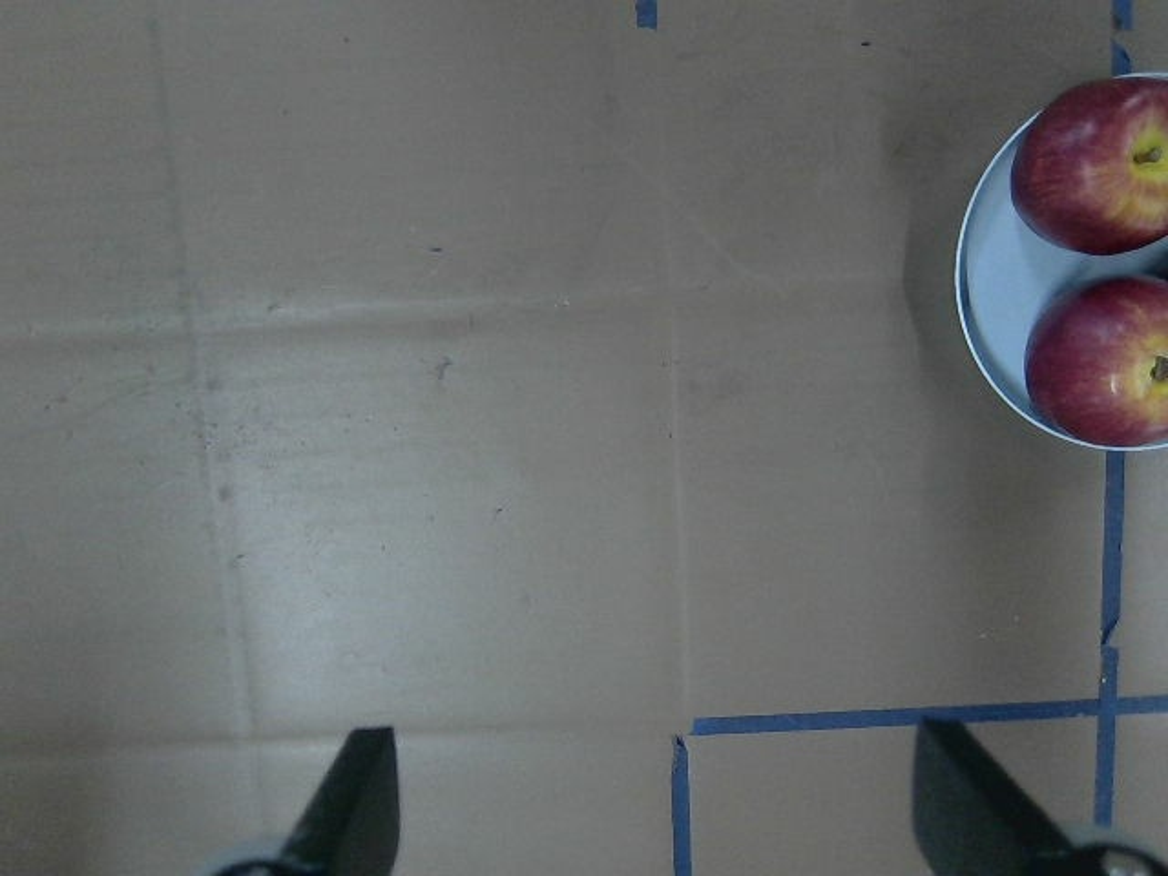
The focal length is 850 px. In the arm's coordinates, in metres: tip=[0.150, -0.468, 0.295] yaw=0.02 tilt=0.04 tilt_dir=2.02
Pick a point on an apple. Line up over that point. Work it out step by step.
Apple: at (1088, 174)
Spot straight below the gripper: (624, 510)
Offset right in the picture ~ 0.202 m
Offset up in the picture ~ 0.153 m
Picture right, in the arm's axes = (cos(yaw), sin(yaw)) = (cos(0.02), sin(0.02)) = (1.000, 0.020)
Picture up, in the arm's axes = (-sin(yaw), cos(yaw)) = (-0.020, 1.000)
Move = offset right * picture right + offset up * picture up = 0.202 * (1.000, 0.020) + 0.153 * (-0.020, 1.000) = (0.199, 0.157) m
Target = tip + move = (0.150, -0.468) + (0.199, 0.157) = (0.349, -0.311) m
Distance to move = sqrt(0.199**2 + 0.157**2) = 0.253 m
Already lined up (within 0.02 m)? 0.253 >= 0.02, so no
